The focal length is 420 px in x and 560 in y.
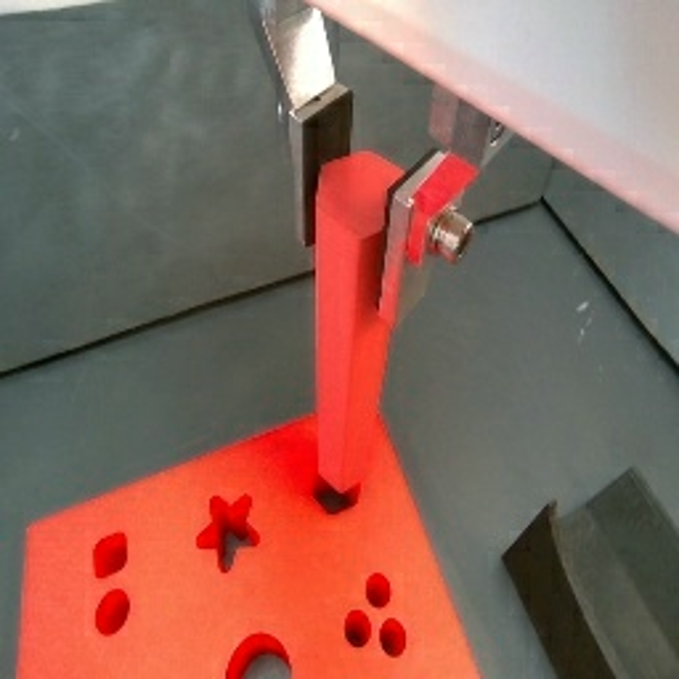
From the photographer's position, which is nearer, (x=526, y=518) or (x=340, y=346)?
(x=340, y=346)

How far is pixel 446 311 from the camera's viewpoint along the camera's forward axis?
16.31 inches

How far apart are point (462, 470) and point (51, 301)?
36.5 centimetres

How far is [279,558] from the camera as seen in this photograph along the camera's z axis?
0.249 metres

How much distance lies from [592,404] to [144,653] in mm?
376

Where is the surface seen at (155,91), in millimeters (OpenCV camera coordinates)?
(-155, -166, 363)

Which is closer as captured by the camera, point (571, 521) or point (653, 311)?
point (571, 521)

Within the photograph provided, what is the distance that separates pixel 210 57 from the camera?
0.373 meters

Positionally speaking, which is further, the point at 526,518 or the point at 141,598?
the point at 526,518

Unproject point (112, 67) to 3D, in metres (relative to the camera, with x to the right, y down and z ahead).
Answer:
(-0.187, -0.177, 0.352)

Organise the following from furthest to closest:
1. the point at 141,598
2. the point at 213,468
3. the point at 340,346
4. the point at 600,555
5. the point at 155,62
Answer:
the point at 155,62, the point at 600,555, the point at 213,468, the point at 141,598, the point at 340,346

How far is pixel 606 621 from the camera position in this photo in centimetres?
27.9

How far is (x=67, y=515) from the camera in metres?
0.255

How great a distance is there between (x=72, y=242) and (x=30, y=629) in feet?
0.766

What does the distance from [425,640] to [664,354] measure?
0.339m

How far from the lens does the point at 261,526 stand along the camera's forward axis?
0.258 metres

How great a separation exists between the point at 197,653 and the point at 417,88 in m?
0.422

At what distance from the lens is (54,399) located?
0.350 meters

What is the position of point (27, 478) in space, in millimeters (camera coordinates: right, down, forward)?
(-234, 79, 317)

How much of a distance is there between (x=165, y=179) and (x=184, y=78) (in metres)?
0.069

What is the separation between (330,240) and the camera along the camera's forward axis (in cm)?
13.8

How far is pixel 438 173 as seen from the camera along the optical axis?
0.118m

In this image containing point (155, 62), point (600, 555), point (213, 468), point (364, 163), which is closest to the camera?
point (364, 163)
